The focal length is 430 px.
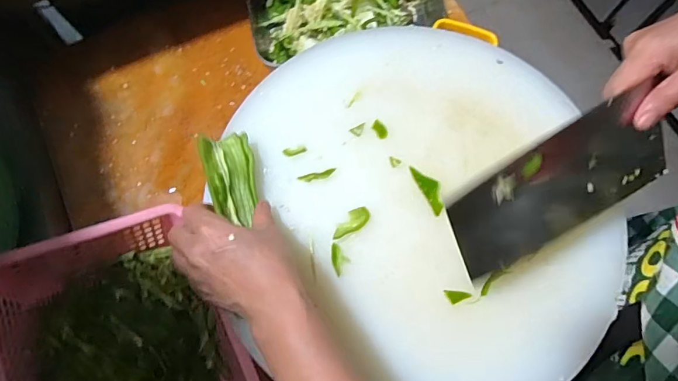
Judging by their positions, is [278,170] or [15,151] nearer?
[278,170]

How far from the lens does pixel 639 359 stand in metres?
0.336

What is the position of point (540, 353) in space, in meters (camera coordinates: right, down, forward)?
(0.180, 0.146, 0.381)

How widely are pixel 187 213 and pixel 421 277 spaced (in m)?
0.216

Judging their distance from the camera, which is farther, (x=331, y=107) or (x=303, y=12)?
(x=303, y=12)

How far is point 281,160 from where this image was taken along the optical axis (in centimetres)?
42.5

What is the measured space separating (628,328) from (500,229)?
133 mm

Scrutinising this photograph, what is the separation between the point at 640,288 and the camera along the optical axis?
36.3 cm

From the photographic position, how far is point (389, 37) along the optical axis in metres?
0.465

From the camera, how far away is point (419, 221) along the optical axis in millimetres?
412

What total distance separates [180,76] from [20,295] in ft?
0.994

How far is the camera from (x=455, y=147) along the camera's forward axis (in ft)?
1.408

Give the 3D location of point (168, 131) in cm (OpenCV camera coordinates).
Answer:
(-21.3, -7.3, 53.2)

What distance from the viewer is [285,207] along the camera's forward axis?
41.5 centimetres

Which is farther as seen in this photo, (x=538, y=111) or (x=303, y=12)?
(x=303, y=12)

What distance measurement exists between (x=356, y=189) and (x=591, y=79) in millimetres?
1231

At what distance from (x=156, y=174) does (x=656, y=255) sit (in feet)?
1.714

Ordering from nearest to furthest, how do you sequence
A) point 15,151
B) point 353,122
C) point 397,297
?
1. point 397,297
2. point 353,122
3. point 15,151

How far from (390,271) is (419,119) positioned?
15.9cm

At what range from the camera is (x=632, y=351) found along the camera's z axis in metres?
0.343

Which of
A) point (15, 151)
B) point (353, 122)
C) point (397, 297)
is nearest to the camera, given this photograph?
point (397, 297)

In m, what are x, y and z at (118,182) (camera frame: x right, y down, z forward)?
(-0.263, -0.010, 0.510)

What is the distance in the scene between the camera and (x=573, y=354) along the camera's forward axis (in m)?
0.379
